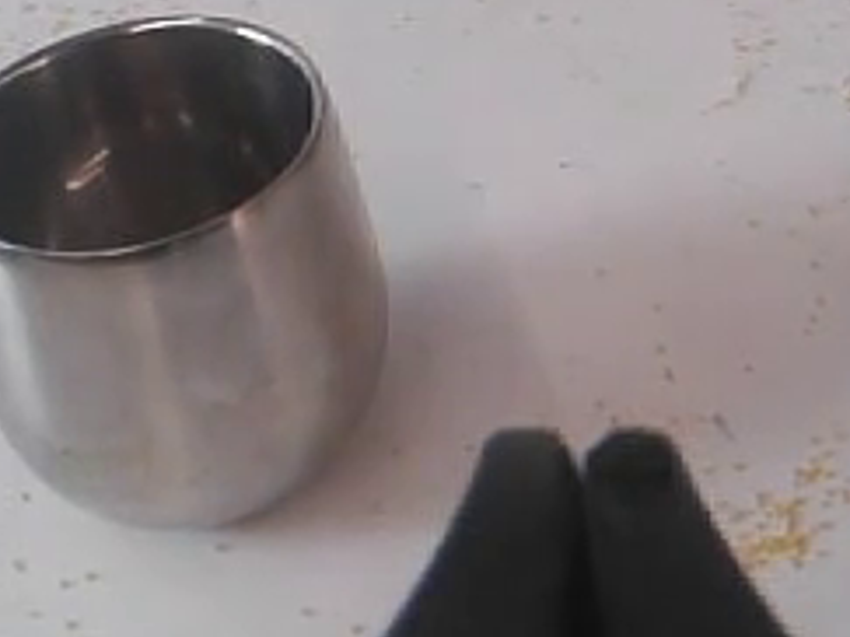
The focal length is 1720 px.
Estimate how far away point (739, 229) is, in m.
0.368
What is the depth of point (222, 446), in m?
0.287
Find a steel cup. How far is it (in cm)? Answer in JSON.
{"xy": [166, 274], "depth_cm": 26.5}
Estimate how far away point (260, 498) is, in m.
0.300
